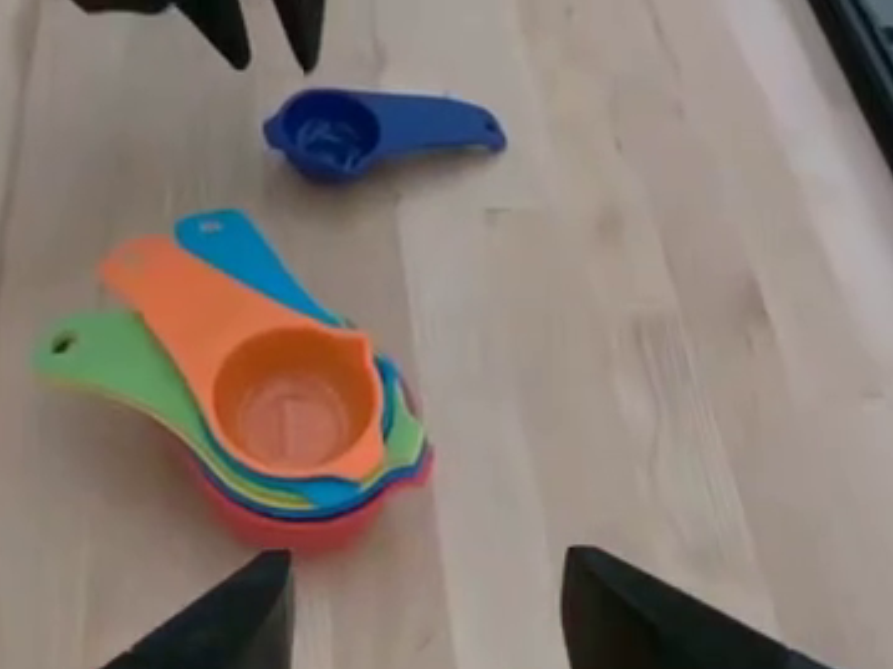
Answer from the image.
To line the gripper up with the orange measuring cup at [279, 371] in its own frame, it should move 34 mm left and 23 mm down.
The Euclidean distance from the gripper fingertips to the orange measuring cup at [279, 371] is 187 mm.
